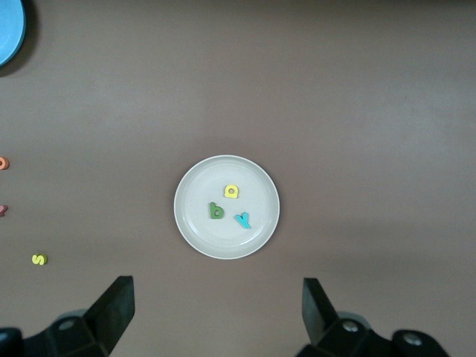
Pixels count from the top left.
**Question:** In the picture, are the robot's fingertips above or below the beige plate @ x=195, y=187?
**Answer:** below

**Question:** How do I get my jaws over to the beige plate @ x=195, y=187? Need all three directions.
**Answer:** 2.8 inches left, then 0.0 inches up, then 15.5 inches forward

